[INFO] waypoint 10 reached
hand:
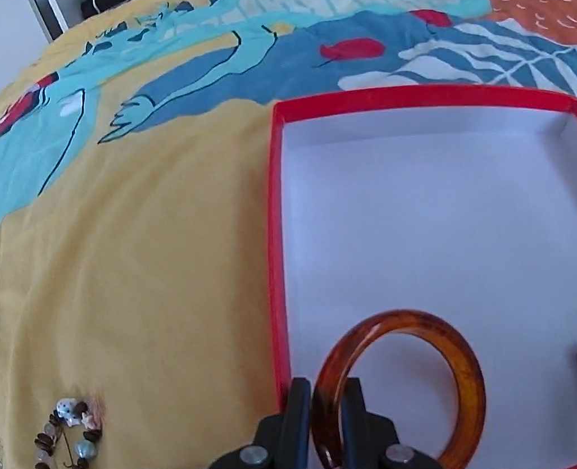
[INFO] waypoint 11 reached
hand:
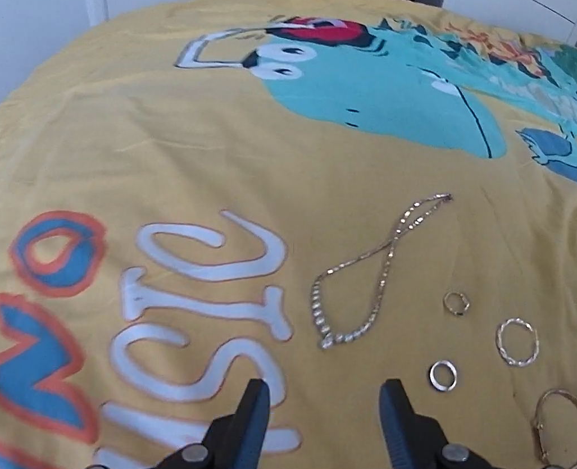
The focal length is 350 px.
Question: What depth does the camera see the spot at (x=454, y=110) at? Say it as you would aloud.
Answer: Forty-two centimetres.

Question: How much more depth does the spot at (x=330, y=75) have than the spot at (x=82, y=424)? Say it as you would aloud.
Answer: Twenty-nine centimetres.

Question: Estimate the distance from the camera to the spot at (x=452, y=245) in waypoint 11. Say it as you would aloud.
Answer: Twenty-six centimetres.

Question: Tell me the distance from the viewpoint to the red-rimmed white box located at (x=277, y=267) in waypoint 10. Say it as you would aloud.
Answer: Fourteen centimetres.

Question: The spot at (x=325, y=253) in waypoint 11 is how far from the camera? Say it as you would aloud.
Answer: Twenty-five centimetres.

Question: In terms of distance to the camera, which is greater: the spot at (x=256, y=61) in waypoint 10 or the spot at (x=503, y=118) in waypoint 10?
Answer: The spot at (x=256, y=61) in waypoint 10.

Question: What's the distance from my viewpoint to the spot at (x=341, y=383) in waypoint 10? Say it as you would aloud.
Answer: Ten centimetres.

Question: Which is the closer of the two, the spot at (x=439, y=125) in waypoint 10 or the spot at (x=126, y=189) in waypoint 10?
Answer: The spot at (x=439, y=125) in waypoint 10.

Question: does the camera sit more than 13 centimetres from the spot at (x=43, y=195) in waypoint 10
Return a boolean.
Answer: True

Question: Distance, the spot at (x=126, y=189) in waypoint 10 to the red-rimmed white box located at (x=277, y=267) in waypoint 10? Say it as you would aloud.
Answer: Sixteen centimetres.

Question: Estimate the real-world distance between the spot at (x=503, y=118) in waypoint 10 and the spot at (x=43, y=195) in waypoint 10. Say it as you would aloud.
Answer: Thirty-eight centimetres.

